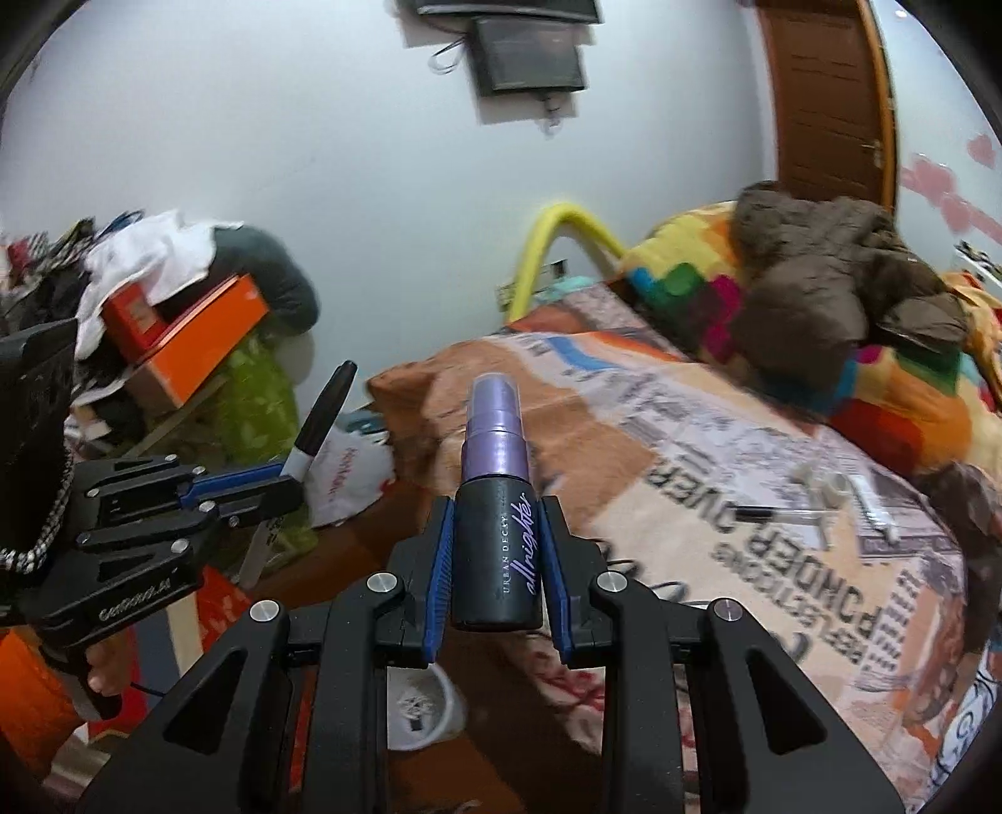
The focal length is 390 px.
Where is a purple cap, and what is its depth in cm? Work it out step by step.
Position in the image: (495, 448)
Opposite edges: (467, 428), (522, 427)
Apparent size = sqrt((522 - 467)**2 + (428 - 427)**2) = 55 px
Actual size ~ 1.8 cm
Distance = focal length * actual size / apparent size = 390 * 1.8 / 55 = 12.8 cm
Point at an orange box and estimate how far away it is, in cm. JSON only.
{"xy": [213, 326], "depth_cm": 51.6}
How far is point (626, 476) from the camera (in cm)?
40.6
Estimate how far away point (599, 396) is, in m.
0.494
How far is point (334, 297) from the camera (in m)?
1.060
